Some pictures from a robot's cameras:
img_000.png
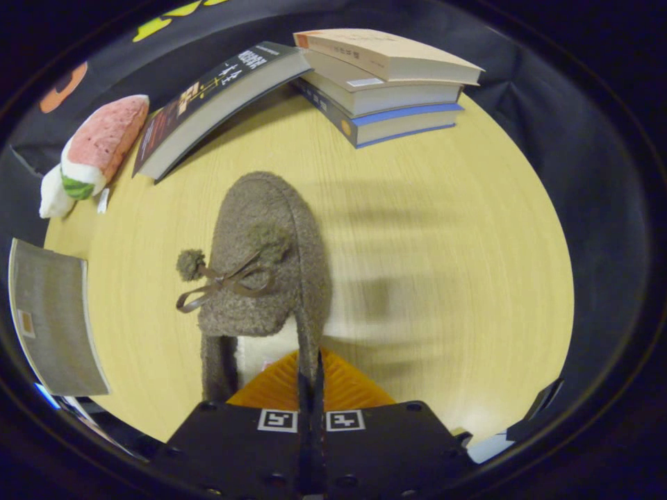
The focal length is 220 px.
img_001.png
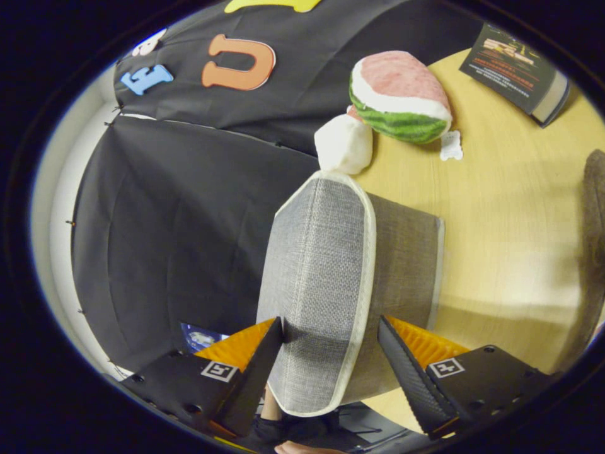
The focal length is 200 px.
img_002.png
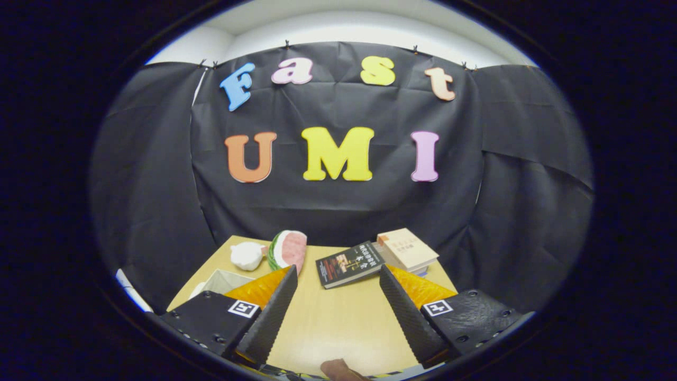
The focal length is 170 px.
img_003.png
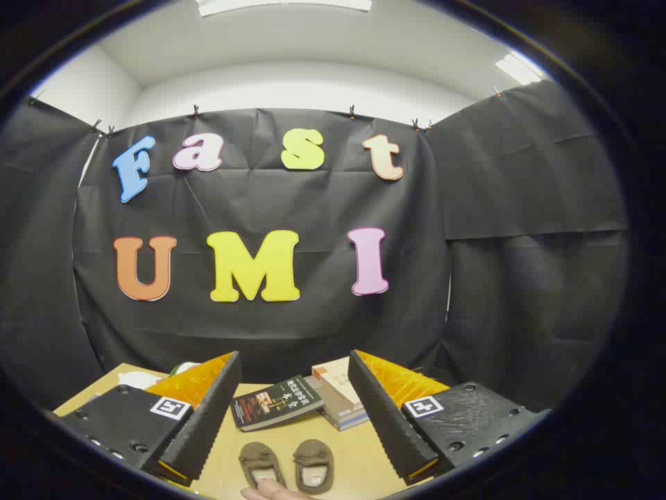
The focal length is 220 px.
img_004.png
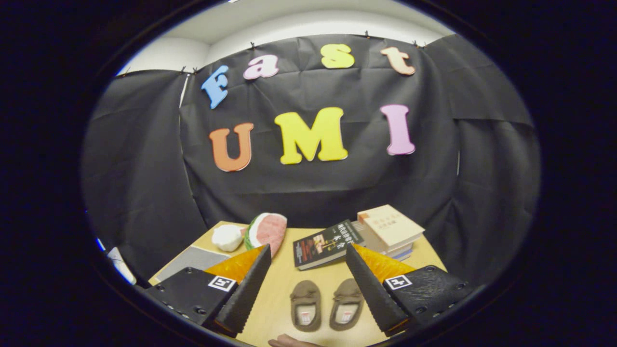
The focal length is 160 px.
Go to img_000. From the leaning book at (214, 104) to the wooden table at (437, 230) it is 11 inches.
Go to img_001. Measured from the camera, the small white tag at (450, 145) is 9 inches away.
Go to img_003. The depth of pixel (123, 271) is 26 inches.
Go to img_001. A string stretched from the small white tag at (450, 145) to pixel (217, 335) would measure 45 inches.
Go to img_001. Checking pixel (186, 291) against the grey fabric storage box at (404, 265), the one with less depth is the grey fabric storage box at (404, 265).
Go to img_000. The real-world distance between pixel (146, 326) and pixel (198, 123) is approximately 11 inches.
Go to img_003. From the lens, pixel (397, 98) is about 46 inches away.
